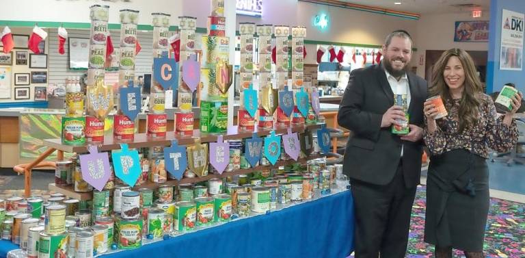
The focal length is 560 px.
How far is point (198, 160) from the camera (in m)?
3.191
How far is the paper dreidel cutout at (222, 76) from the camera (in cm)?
333.4
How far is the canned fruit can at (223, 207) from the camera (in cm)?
314.3
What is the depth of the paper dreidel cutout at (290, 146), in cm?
385.7
